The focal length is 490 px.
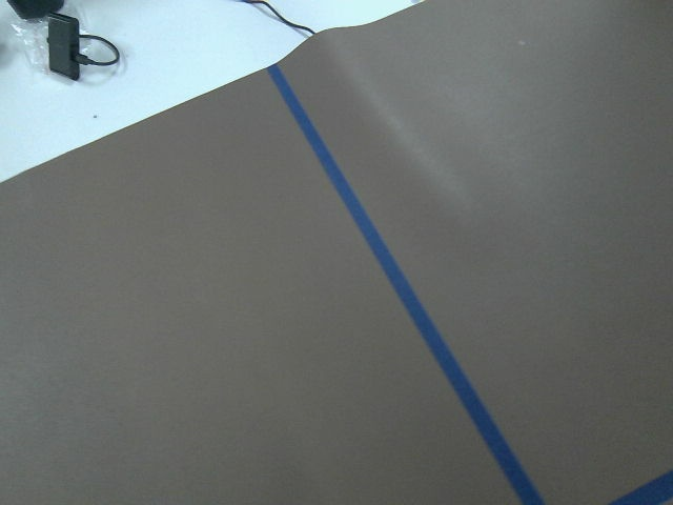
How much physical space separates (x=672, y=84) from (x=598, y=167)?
0.103 meters

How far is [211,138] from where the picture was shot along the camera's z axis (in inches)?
15.68

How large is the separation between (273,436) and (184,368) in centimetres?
7.3

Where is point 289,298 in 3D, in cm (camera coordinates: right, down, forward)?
(-3.1, 2.8, 32.2)

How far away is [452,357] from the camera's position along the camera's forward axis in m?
0.290

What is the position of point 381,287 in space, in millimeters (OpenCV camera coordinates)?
(29, 21, 317)

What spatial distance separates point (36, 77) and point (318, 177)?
0.491m

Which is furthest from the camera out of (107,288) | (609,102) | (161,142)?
(161,142)

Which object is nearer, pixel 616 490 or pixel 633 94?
pixel 616 490

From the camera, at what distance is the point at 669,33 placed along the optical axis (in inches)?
15.51

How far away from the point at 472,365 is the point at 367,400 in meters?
0.065

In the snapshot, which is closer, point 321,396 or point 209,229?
point 321,396

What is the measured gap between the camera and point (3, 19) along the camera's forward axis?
69.1 centimetres

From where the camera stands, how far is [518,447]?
26.3 centimetres

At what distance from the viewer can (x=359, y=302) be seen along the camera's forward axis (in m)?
0.314

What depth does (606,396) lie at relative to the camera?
0.885 ft

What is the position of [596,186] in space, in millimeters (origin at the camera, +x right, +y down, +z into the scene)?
(177, -47, 333)

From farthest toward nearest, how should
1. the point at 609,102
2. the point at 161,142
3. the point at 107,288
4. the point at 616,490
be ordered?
the point at 161,142 > the point at 609,102 > the point at 107,288 > the point at 616,490

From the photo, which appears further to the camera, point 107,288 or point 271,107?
point 271,107

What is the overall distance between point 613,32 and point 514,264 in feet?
0.784

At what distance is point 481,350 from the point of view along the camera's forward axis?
290 mm

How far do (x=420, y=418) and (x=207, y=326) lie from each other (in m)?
0.145

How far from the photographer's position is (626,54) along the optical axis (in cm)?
38.8
